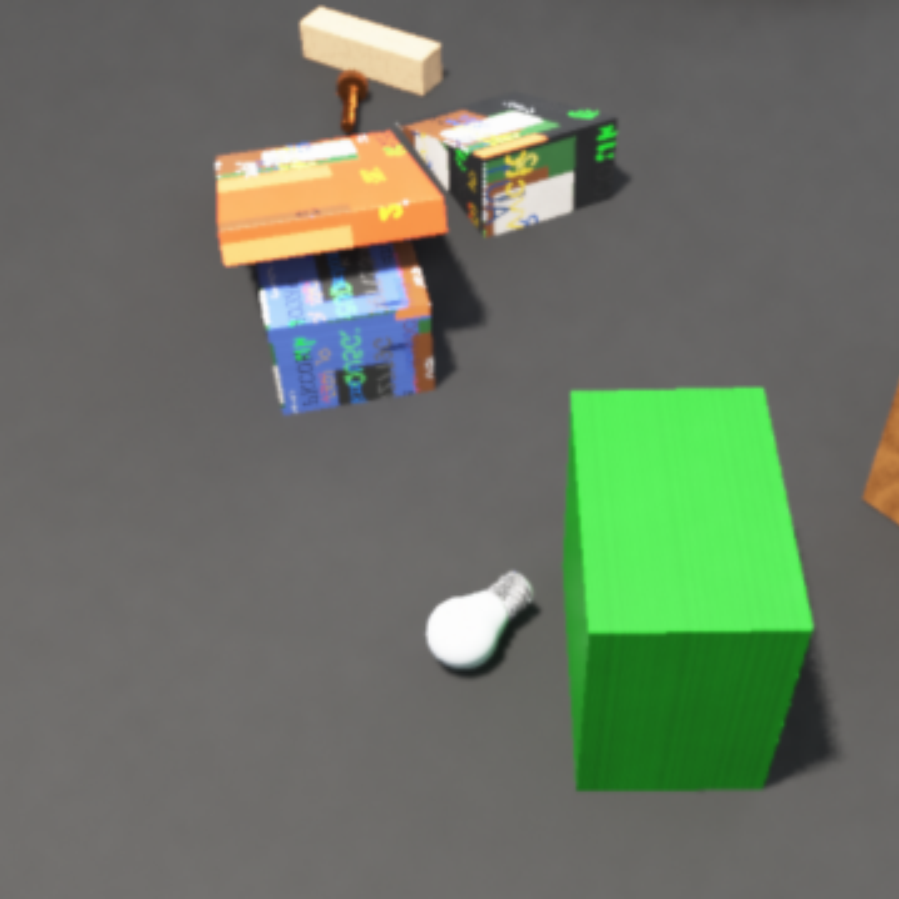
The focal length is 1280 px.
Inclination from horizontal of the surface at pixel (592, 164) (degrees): 90
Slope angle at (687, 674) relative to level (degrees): 90
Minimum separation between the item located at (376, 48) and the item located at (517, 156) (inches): 0.6
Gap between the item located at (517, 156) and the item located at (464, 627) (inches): 7.4
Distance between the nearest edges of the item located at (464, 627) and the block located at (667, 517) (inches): 0.4
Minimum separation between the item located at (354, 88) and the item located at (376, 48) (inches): 0.5
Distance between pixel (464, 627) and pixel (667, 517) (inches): 3.1
